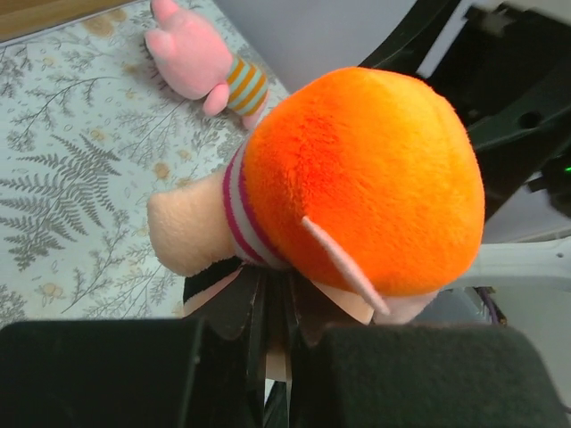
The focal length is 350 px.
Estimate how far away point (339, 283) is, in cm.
11.3
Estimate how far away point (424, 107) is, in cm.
10.5
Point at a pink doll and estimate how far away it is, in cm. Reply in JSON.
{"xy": [193, 57], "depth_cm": 43.6}
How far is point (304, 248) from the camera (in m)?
0.106
